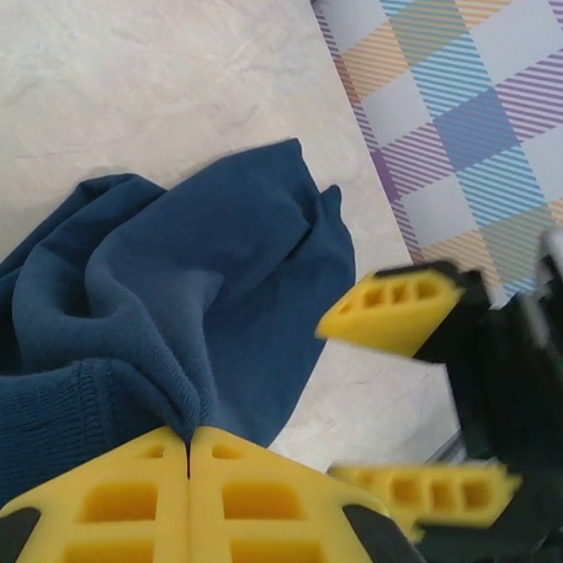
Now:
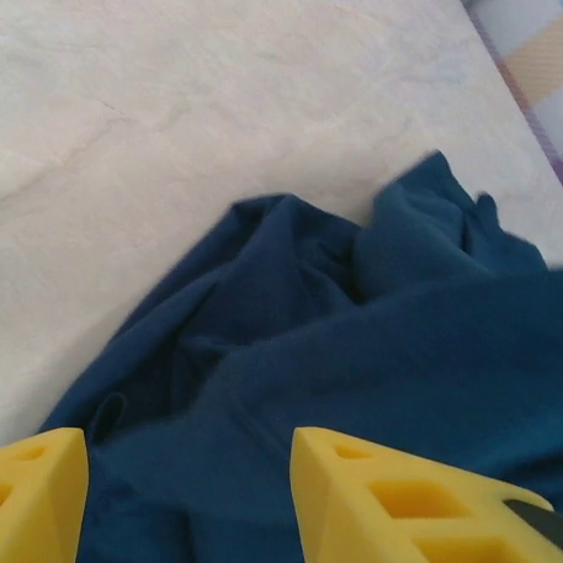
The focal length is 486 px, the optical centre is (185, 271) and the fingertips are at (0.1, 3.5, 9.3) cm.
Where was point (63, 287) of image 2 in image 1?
out of view
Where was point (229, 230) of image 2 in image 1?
[73, 210]
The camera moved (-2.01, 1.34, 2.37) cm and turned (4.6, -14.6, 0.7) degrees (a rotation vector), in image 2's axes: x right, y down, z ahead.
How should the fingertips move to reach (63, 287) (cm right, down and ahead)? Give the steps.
Same point in image 1: out of view, so can't triangulate
Depth by eye ≈ 29.3 cm
Right of the camera = (x - centre x) * depth / focal length = (63 - 185) * 29.3 / 486 = -7.4 cm
Down from the camera = (y - centre y) * depth / focal length = (287 - 271) * 29.3 / 486 = 1.0 cm
From the fingertips = (right, down, depth) - fingertips = (-7.4, 1.0, 29.3) - (0.1, 3.5, 9.3) = (-7.5, -2.5, 20.0) cm
If I closed now, would that point be between the fingertips? no
